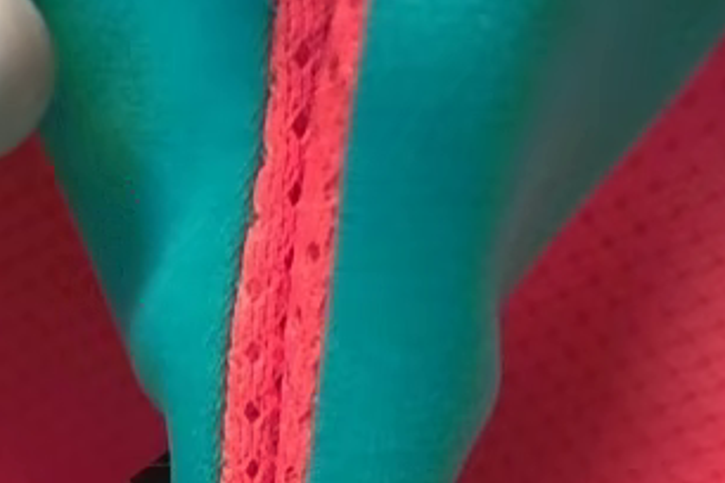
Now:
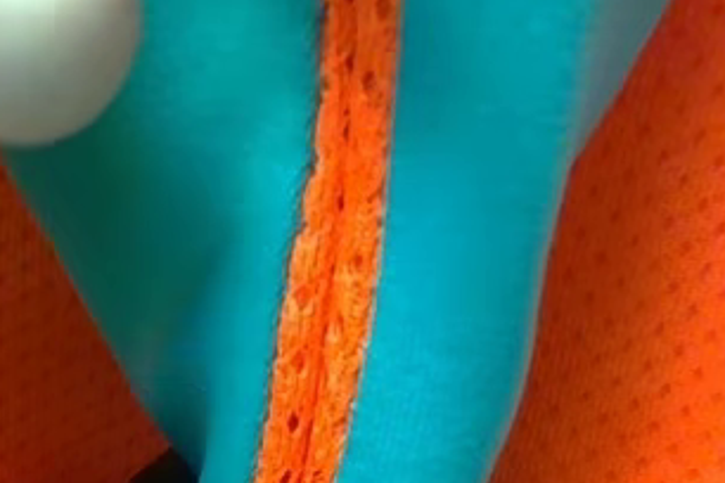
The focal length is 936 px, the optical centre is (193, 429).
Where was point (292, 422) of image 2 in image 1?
moved
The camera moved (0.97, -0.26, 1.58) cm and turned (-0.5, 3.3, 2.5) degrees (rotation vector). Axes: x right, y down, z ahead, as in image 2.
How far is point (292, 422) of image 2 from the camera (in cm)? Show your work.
Same point in image 1: it moved, so can't triangulate
Depth by eye ~ 7.6 cm
